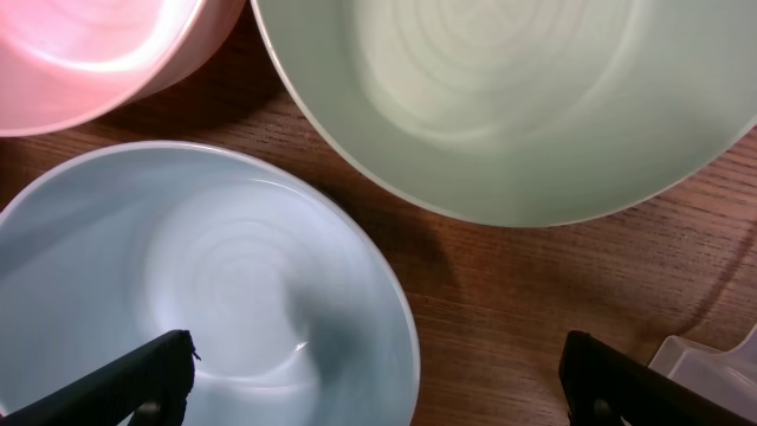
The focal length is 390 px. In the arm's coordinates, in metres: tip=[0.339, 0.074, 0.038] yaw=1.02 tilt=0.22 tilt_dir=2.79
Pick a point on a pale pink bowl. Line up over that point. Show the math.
Pale pink bowl: pixel (92, 52)
Going straight down, the gripper lands at: (379, 308)
Offset right in the picture ≈ -0.097 m
Offset up in the picture ≈ 0.076 m
Picture right, in the arm's axes = (cos(yaw), sin(yaw)) = (cos(1.02), sin(1.02)) = (0.523, 0.852)
Picture up, in the arm's axes = (-sin(yaw), cos(yaw)) = (-0.852, 0.523)
Move = offset right × picture right + offset up × picture up = -0.097 × (0.523, 0.852) + 0.076 × (-0.852, 0.523) = (-0.115, -0.043) m
New position = tip + move = (0.339, 0.074) + (-0.115, -0.043) = (0.224, 0.031) m
Length of the move = √((-0.115)² + (-0.043)²) = 0.123 m
Lined up before the move (within 0.02 m)? 0.123 ≥ 0.02, so no
